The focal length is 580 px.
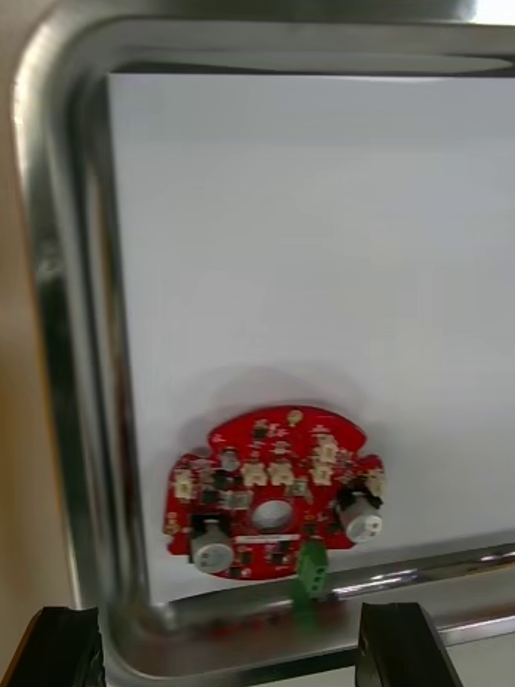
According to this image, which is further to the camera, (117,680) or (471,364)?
(471,364)

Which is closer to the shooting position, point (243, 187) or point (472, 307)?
point (243, 187)

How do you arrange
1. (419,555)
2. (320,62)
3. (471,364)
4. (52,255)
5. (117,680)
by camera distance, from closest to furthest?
(52,255) → (320,62) → (117,680) → (471,364) → (419,555)

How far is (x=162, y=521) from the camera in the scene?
239 mm

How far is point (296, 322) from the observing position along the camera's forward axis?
0.758ft

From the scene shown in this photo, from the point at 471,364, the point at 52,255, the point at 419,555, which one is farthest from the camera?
the point at 419,555

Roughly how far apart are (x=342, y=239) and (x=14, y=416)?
0.466ft

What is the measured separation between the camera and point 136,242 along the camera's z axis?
207mm

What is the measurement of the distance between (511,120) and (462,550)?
195 mm

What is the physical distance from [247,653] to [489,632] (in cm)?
11.2

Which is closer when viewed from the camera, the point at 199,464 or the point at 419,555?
the point at 199,464

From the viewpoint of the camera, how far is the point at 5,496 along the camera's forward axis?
0.22 metres

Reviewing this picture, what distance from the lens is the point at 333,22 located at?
17.8 centimetres

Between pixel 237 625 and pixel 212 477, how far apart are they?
0.07 meters

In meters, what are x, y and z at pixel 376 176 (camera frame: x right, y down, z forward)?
(0.045, -0.063, 0.222)

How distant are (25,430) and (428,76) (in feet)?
0.66

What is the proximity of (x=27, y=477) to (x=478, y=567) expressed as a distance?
0.695 feet

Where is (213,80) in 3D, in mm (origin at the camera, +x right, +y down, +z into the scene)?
(-15, -89, 198)

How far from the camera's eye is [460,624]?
25.8 cm

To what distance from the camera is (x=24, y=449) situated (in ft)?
0.72

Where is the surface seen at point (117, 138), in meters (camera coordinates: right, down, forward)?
(-0.047, -0.069, 0.195)

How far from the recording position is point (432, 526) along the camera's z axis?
0.901ft

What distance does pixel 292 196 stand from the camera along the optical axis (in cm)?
21.7
